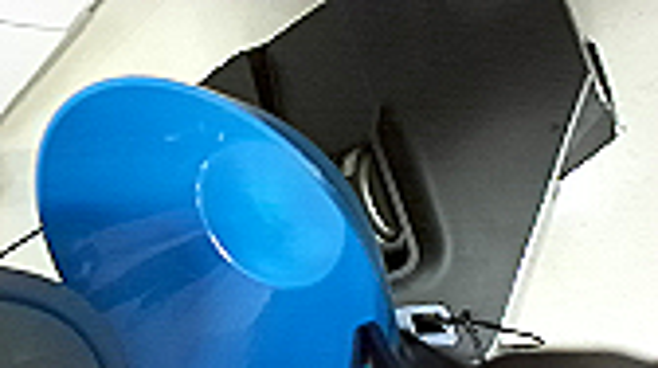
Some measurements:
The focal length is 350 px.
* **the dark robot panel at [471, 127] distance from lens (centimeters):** 40.8
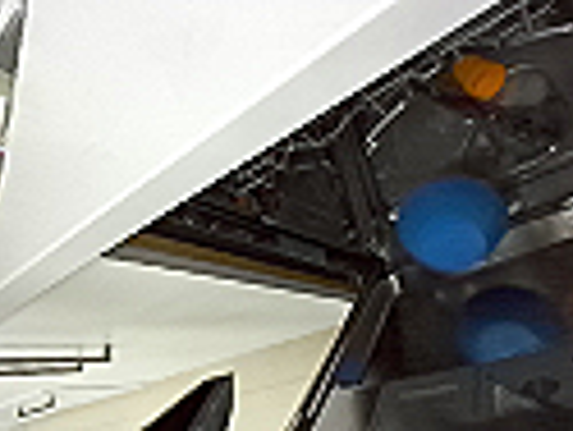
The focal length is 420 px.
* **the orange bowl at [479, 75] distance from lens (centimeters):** 81.3
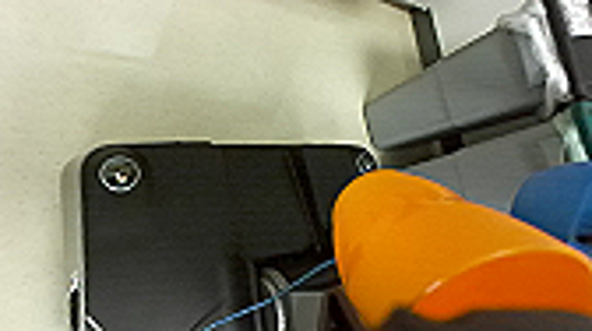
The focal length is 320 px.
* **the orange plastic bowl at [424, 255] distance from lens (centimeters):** 11.4
